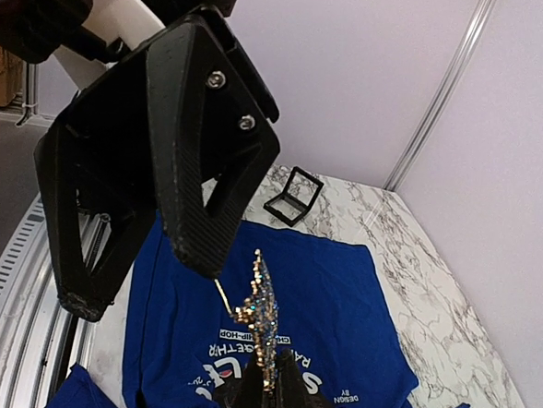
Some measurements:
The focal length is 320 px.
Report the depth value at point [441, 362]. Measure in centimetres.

42.5

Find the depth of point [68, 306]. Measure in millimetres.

79

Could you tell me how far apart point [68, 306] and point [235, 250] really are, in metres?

0.406

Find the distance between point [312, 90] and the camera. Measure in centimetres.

70.9

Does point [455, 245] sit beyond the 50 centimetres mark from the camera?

yes

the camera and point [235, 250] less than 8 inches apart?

no

